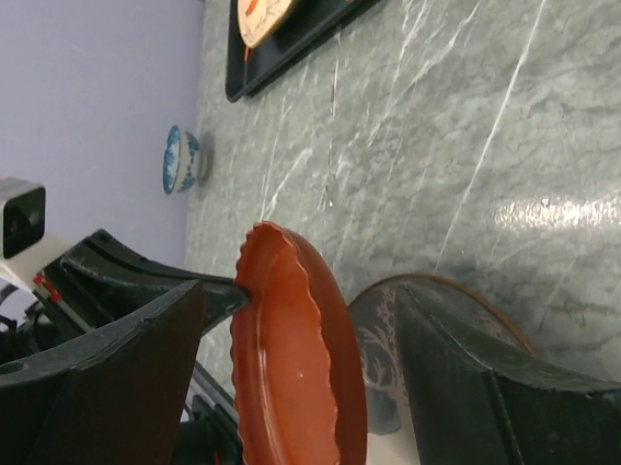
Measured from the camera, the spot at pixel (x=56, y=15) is 30 in away.
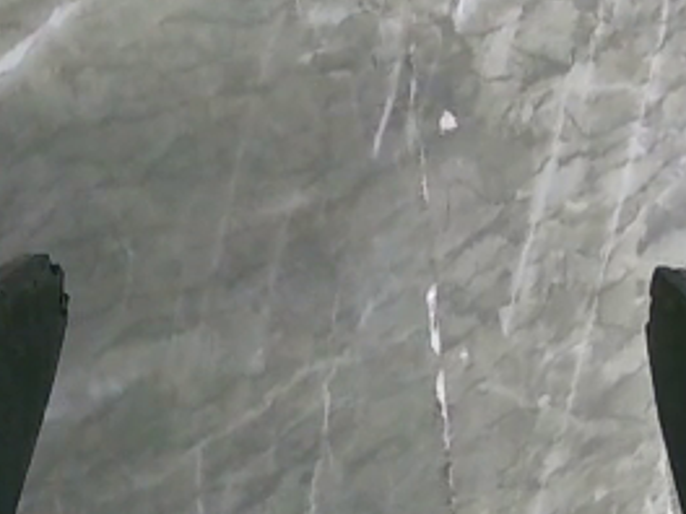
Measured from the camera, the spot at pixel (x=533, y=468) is 11 in away.
